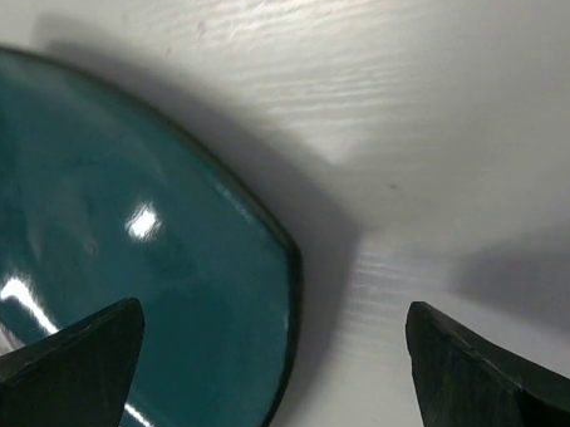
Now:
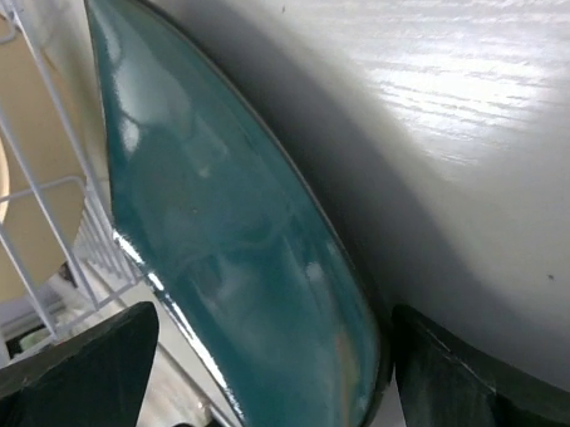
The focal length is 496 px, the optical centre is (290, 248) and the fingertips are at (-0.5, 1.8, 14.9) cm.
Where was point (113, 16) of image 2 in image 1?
[6, 78]
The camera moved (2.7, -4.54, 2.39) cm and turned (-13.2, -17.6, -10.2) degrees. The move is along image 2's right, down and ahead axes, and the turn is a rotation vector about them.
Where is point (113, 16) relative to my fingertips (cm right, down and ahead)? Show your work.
Same point in image 1: (6, 78)
Lens distortion: small
Corrected for the turn = (6, 78) rotated by (13.2, 17.6, 10.2) degrees = (205, -71)
Parallax in x = 205 - 113 = 92 px
Pixels from centre = 205 - 290 = -85 px
Depth = (focal length × move right - pixels from centre × move ahead) / parallax = (496 × 2.7 - (-85) × 2.39) / 92 = (1339.2 - (-203.15)) / 92 = 1542.35 / 92 = 16.8 cm
Right of the camera = (x - centre x) × depth / focal length = (113 - 290) × 16.8 / 496 = -6.0 cm
Down from the camera = (y - centre y) × depth / focal length = (16 - 248) × 16.8 / 496 = -7.9 cm
Offset = (right, down, depth) - fingertips = (-6.0, -7.9, 16.8) - (-0.5, 1.8, 14.9) = (-5.5, -9.7, 1.9) cm
Would the fingertips close on that exact spot? no
